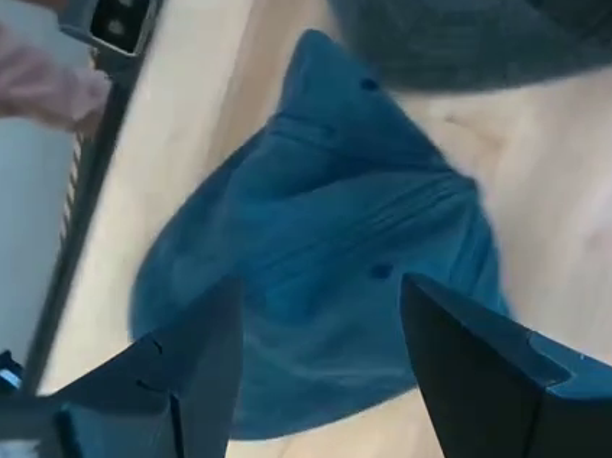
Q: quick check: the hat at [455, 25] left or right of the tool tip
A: The answer is right.
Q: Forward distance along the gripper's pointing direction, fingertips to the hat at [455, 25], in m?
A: 0.121 m.
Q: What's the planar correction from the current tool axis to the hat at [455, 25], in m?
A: Move the gripper 0.060 m right and 0.065 m up.
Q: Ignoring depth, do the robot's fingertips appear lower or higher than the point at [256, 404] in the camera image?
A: In the camera image, the robot's fingertips appear higher than the point at [256, 404].
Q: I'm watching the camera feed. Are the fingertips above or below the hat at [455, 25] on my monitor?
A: In the image, the fingertips are below the hat at [455, 25].
